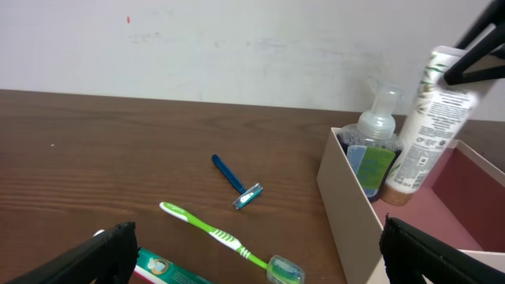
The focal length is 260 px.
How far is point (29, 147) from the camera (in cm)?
39.2
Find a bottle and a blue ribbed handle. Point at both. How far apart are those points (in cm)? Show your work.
Bottle: at (371, 143), depth ≈ 30.5 cm
Blue ribbed handle: at (226, 172), depth ≈ 37.7 cm
Gap across the image ≈ 18.5 cm
Depth gap = 37.7 - 30.5 = 7.2 cm
Total distance = sqrt(gap across the image^2 + depth gap^2) = sqrt(18.5^2 + 7.2^2) = 19.9 cm
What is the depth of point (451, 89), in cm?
28.3
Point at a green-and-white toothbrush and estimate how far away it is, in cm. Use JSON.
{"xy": [285, 272], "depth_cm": 24.0}
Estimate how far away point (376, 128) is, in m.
0.300
